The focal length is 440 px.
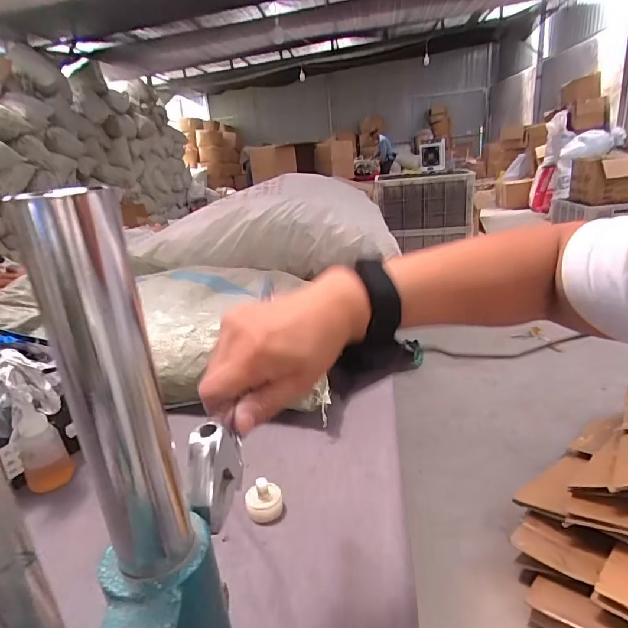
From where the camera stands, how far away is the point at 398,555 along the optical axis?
0.409 m

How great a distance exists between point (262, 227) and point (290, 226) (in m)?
0.073

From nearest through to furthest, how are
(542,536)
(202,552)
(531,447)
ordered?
(202,552) → (542,536) → (531,447)

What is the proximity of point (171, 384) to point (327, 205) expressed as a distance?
74.1 cm

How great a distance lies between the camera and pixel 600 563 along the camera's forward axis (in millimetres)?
1039

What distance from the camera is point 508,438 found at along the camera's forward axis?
1.599m

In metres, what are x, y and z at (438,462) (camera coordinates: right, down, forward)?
(0.422, 0.508, 1.515)

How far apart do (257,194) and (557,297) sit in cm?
96.2

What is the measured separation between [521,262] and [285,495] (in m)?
0.336

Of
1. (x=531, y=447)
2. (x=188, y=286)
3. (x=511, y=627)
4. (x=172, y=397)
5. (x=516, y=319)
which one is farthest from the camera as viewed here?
(x=531, y=447)

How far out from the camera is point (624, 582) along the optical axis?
94.8 cm

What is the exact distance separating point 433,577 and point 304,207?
3.430 ft

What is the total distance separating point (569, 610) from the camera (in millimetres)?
975

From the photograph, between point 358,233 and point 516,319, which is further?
point 358,233

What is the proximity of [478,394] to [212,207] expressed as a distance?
1171mm

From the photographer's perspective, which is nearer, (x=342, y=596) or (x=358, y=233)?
(x=342, y=596)

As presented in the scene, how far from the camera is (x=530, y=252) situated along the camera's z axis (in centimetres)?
34.8

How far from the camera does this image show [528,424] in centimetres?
162.9

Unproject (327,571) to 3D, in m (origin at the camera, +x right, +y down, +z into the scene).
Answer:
(0.012, 0.230, 0.394)

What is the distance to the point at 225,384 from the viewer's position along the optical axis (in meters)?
0.258

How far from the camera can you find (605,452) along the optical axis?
127.7 cm

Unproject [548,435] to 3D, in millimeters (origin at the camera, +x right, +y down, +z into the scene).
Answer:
(850, 441, 1618)

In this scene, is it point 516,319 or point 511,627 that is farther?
point 511,627
